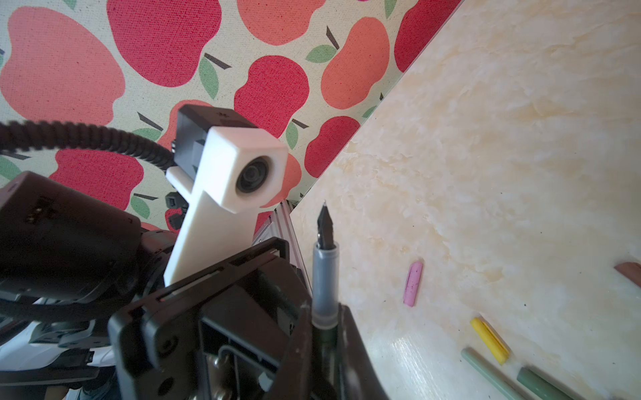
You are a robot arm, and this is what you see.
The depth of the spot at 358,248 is 414 mm.
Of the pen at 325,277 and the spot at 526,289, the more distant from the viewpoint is the spot at 526,289.
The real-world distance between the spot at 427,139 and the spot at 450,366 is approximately 307 mm.
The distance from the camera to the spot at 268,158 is 101 mm.
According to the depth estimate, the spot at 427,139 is 391 mm from the camera.
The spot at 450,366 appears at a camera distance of 263 mm.
